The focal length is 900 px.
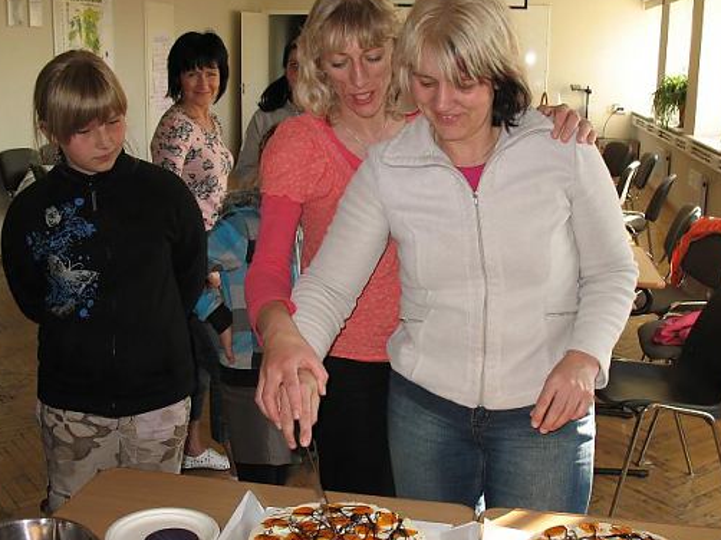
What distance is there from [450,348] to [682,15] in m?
10.9

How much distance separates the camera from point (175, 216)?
2152mm

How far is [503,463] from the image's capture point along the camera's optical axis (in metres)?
1.55

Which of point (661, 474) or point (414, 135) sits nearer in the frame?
point (414, 135)

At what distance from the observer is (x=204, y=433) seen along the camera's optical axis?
3.80 m

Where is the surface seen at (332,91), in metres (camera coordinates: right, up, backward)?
(-0.05, 0.35, -1.78)

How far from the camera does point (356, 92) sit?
1.73 metres

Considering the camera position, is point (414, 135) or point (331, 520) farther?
point (414, 135)

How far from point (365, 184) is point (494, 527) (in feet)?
2.02

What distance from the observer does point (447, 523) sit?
4.47ft

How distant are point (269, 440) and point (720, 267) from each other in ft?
7.95

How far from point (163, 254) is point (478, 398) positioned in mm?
916

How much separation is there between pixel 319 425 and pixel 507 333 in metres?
0.54

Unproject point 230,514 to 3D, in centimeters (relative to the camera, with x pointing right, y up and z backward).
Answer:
(-20, -38, -141)

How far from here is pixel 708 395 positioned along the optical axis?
9.51 feet

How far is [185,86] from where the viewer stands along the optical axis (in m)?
3.47

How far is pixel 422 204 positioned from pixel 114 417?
0.98 metres

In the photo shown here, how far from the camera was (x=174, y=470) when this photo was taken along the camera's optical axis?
87.0 inches

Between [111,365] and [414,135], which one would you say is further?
[111,365]

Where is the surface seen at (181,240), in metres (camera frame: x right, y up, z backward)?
(-0.43, 0.07, -2.19)

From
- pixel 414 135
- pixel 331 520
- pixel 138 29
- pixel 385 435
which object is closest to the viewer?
pixel 331 520

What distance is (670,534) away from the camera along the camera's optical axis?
53.5 inches

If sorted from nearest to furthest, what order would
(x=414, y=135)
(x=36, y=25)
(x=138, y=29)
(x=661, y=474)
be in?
(x=414, y=135)
(x=661, y=474)
(x=36, y=25)
(x=138, y=29)
